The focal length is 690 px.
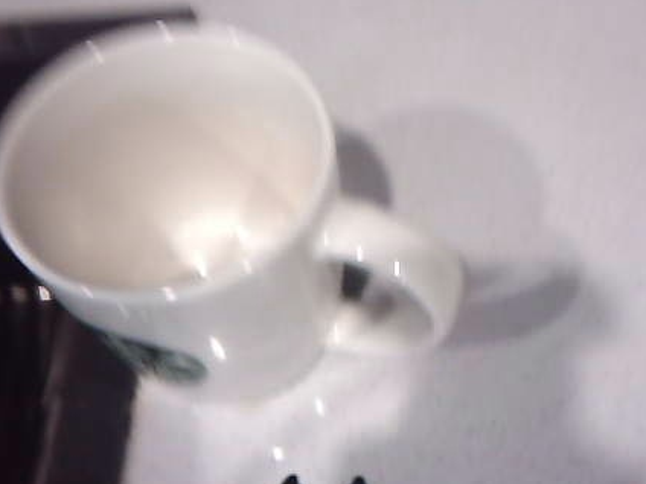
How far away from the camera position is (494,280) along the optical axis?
25.2cm

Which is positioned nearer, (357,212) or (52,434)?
(357,212)

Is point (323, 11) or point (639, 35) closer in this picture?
point (639, 35)

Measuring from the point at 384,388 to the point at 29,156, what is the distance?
0.131 meters

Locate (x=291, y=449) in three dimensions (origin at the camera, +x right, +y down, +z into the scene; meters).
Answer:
(-0.010, 0.069, 0.234)

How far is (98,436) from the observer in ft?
0.798

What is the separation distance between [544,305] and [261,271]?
0.124m

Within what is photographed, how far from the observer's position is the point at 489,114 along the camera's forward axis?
11.40 inches

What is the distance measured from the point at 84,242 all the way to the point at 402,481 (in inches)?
4.84

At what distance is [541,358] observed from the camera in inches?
9.25

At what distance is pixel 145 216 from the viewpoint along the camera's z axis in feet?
0.777

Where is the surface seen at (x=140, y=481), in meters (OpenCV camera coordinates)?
(-0.059, 0.079, 0.237)

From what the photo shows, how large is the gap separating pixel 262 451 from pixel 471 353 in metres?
0.078

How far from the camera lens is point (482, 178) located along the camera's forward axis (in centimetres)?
27.4

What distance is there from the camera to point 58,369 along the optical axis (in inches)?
10.14

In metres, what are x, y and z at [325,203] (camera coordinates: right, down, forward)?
(0.001, -0.010, 0.175)

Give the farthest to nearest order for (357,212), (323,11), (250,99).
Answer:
(323,11)
(250,99)
(357,212)

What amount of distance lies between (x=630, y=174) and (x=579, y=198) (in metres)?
0.024

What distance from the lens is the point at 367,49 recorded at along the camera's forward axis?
31.8 cm

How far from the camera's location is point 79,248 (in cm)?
20.7

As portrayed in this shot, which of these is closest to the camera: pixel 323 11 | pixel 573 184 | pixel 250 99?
pixel 250 99

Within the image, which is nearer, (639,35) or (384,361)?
(384,361)

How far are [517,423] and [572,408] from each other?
19 millimetres
